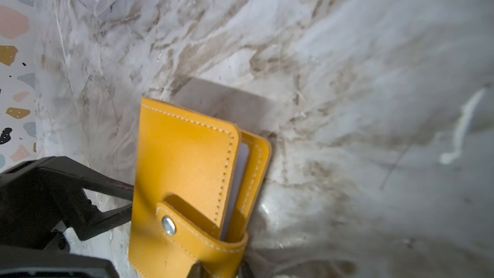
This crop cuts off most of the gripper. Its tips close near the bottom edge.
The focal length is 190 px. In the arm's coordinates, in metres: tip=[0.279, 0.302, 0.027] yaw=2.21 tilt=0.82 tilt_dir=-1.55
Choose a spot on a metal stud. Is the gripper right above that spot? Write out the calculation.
Metal stud: at (168, 225)
Spot straight below the gripper: (218, 272)
Error right in the image ~ -0.018 m
Error up in the image ~ 0.022 m
Image right, in the arm's axes = (cos(yaw), sin(yaw)) = (cos(2.21), sin(2.21)) = (-0.597, 0.803)
Image up, in the arm's axes = (-sin(yaw), cos(yaw)) = (-0.803, -0.597)
Move = error right * image right + error up * image up = -0.018 * (-0.597, 0.803) + 0.022 * (-0.803, -0.597) = (-0.007, -0.028) m
Goal = tip + move = (0.279, 0.302) + (-0.007, -0.028) = (0.272, 0.274) m
Length of the move = sqrt((-0.007)**2 + (-0.028)**2) = 0.029 m
Lined up (within 0.02 m)? 0.029 >= 0.02, so no
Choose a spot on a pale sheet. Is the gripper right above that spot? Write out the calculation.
Pale sheet: at (242, 165)
Spot straight below the gripper: (218, 272)
Error right in the image ~ 0.016 m
Error up in the image ~ 0.049 m
Image right, in the arm's axes = (cos(yaw), sin(yaw)) = (cos(2.21), sin(2.21)) = (-0.597, 0.803)
Image up, in the arm's axes = (-sin(yaw), cos(yaw)) = (-0.803, -0.597)
Move = error right * image right + error up * image up = 0.016 * (-0.597, 0.803) + 0.049 * (-0.803, -0.597) = (-0.049, -0.016) m
Goal = tip + move = (0.279, 0.302) + (-0.049, -0.016) = (0.230, 0.286) m
Length of the move = sqrt((-0.049)**2 + (-0.016)**2) = 0.052 m
Lined up (within 0.02 m)? 0.052 >= 0.02, so no
